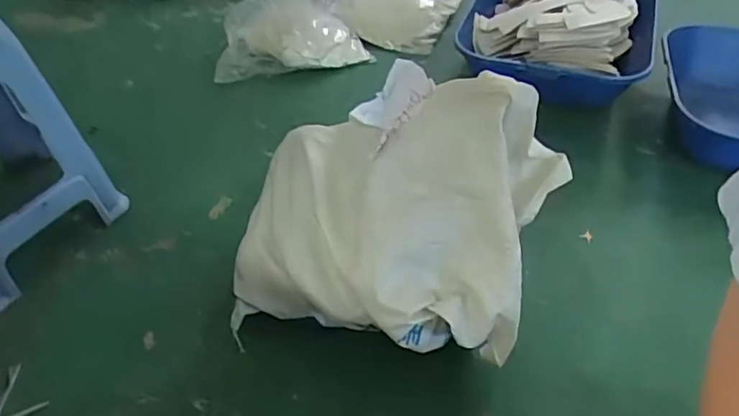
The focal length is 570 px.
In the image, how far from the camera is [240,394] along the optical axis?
977 millimetres

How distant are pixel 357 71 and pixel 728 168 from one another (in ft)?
3.212

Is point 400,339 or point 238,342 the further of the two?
point 238,342

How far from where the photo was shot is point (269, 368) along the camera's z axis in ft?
3.290

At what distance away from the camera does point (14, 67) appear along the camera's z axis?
39.56 inches

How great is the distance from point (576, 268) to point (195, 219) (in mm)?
822

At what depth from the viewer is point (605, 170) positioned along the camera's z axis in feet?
4.254

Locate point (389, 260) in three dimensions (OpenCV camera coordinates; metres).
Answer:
(0.031, 0.080, 0.859)

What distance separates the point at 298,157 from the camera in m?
0.966

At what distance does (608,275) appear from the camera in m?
1.187

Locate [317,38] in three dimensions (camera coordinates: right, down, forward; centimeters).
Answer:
(-14.8, -48.0, 161.6)

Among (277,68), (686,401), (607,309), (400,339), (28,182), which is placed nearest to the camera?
(400,339)

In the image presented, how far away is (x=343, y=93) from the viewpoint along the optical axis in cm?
153.9

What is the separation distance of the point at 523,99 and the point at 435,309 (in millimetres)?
334

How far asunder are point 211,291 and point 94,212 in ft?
1.054

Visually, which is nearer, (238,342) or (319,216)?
(319,216)

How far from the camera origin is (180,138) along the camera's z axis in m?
1.382

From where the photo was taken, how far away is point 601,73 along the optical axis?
1397mm

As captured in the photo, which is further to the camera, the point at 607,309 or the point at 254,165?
the point at 254,165

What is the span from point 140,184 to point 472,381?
83.2 centimetres

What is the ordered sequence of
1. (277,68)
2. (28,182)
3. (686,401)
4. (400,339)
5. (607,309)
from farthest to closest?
(277,68), (28,182), (607,309), (686,401), (400,339)

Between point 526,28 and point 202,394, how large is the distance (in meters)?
1.103

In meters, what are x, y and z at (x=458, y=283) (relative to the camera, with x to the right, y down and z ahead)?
(0.133, 0.113, 0.855)
